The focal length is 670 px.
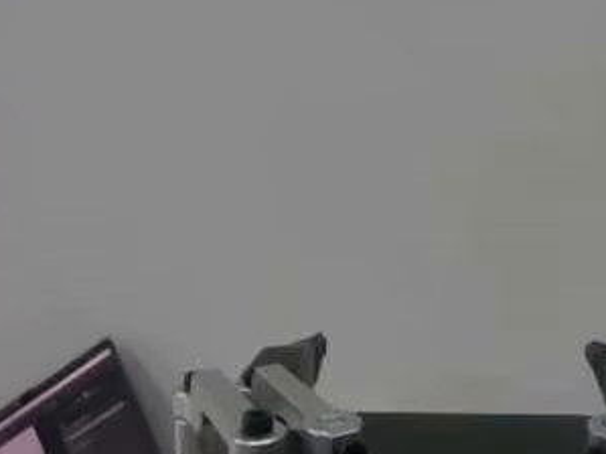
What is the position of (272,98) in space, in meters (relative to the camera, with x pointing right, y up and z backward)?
(-0.030, 0.138, -0.729)

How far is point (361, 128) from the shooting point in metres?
0.695

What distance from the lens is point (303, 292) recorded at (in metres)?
0.754

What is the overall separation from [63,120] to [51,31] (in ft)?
0.334

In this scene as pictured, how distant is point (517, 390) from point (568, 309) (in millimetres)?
102

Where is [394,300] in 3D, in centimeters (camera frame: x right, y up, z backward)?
(9.9, -7.9, -71.2)

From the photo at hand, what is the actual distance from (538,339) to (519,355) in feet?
0.086

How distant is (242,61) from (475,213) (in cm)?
29.9

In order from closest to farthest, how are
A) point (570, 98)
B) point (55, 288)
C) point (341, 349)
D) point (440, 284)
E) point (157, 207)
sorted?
point (570, 98) → point (440, 284) → point (341, 349) → point (157, 207) → point (55, 288)

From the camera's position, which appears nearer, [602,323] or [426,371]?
[602,323]

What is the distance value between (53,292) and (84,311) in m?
0.046

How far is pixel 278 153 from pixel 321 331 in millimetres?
201

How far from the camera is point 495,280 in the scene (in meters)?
0.664

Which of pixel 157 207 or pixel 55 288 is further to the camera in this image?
pixel 55 288

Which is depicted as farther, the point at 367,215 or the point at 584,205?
the point at 367,215

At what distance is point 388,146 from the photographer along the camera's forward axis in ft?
2.255

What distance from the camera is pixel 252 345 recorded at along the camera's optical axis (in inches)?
31.09

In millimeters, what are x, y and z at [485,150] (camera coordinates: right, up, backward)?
(182, 76, -647)

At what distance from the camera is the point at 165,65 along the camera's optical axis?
772 millimetres

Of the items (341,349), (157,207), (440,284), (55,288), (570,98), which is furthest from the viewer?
(55,288)

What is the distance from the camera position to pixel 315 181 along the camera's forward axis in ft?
2.384

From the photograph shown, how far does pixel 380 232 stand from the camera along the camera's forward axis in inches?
27.80

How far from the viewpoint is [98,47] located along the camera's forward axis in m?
0.799
